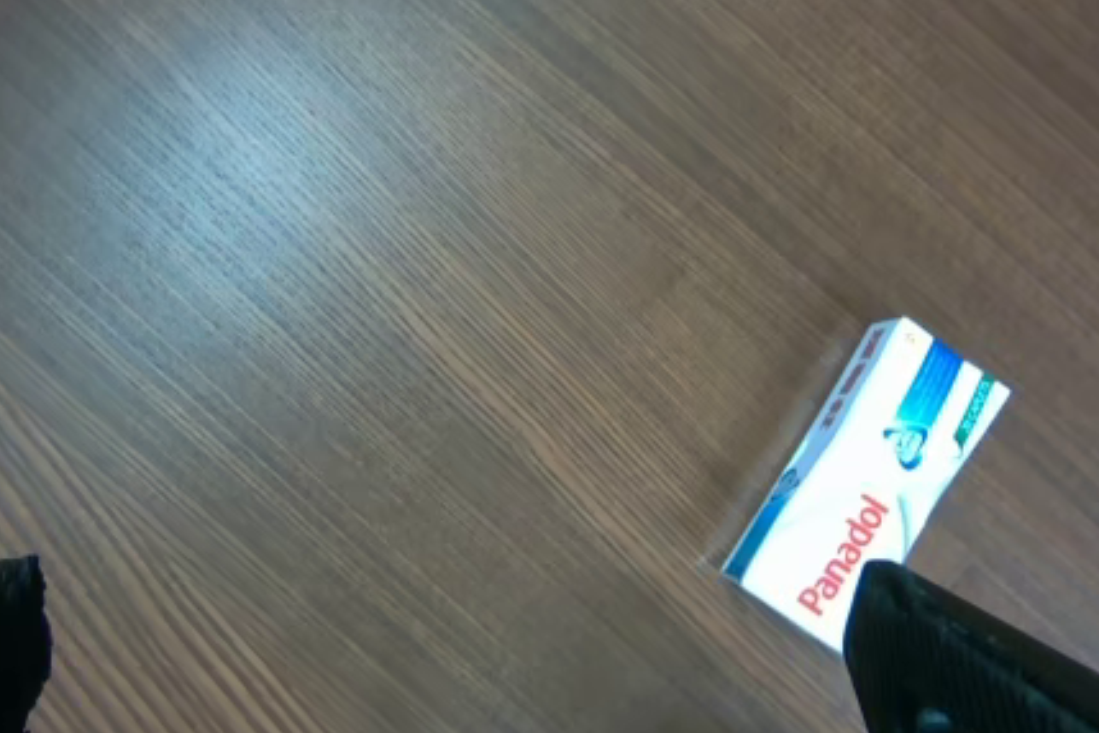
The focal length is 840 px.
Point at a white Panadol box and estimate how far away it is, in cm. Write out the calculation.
Position in the image: (908, 411)
Opposite edges: (779, 610), (947, 349)
Size in pixels = sqrt((947 - 779)^2 + (610 - 349)^2) = 310 px
Physical size ≈ 11.8 cm
Depth = focal length * physical size / size in pixels = 840 * 11.8 / 310 = 32.0 cm
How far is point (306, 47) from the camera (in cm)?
34.0
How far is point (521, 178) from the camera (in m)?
0.339
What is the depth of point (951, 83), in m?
0.362
